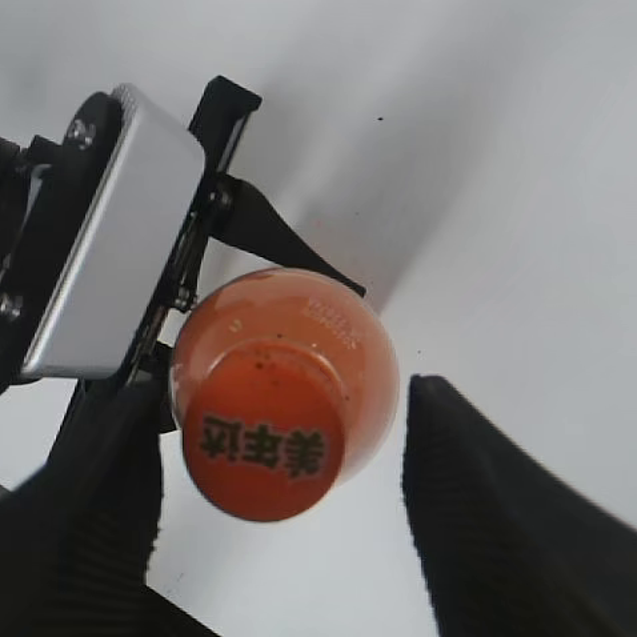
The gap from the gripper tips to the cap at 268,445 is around 0.7 cm.
